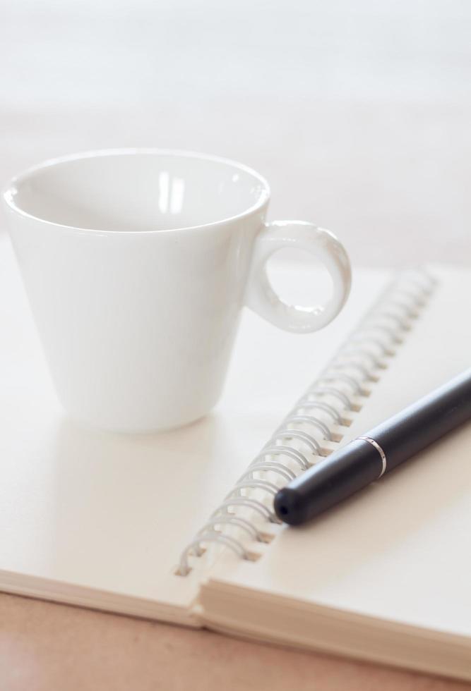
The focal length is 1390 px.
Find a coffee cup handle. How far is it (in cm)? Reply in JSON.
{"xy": [316, 247], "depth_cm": 39.2}
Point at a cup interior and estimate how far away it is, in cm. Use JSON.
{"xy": [136, 190], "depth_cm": 43.5}
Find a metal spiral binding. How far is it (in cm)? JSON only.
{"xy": [315, 419], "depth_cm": 39.6}
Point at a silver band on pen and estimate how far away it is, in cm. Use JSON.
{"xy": [378, 450], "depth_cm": 36.6}
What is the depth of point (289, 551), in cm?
34.4
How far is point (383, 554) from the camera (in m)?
0.344
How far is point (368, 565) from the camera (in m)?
0.340
